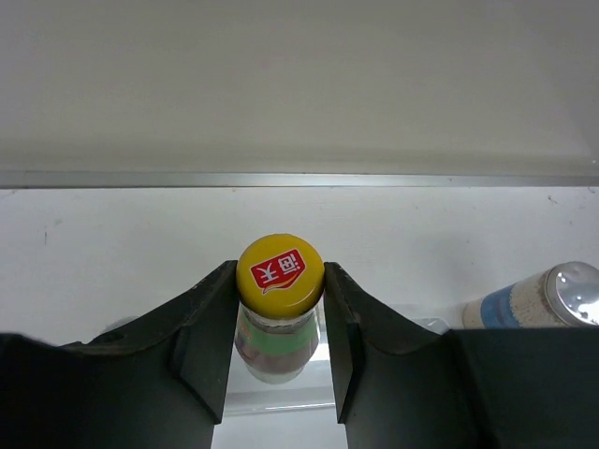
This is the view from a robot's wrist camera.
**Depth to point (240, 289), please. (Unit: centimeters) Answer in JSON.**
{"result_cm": 12.9}

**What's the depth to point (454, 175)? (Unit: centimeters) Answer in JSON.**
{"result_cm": 54.4}

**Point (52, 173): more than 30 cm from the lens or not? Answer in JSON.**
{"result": true}

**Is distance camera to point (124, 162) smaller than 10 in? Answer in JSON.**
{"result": false}

